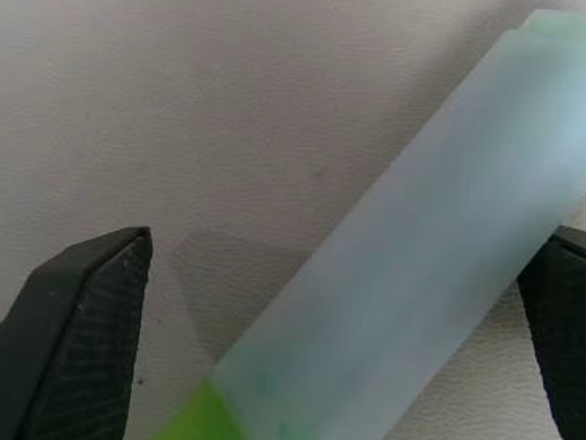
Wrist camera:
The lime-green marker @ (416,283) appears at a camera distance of 3 in.
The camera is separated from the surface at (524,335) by 4 in.
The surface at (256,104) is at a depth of 4 in.
